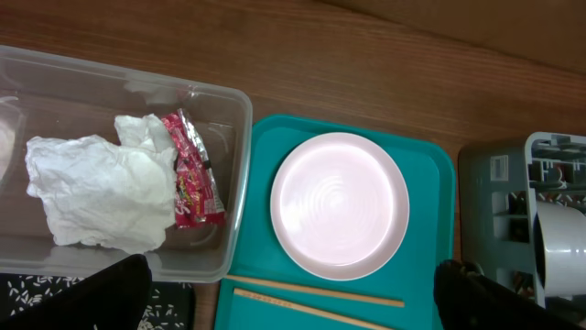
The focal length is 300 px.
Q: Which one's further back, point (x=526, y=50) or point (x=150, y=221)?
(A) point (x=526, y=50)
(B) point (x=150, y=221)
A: (A)
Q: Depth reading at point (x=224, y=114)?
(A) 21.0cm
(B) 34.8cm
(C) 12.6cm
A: (B)
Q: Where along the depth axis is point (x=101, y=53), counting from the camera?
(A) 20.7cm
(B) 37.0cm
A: (B)
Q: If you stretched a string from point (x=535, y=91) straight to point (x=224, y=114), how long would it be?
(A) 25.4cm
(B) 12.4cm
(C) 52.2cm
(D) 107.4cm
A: (C)
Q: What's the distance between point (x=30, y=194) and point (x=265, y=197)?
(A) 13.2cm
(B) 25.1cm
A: (B)
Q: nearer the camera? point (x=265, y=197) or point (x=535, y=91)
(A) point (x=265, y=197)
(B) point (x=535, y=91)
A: (A)
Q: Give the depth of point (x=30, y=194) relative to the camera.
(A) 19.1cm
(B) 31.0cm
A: (B)
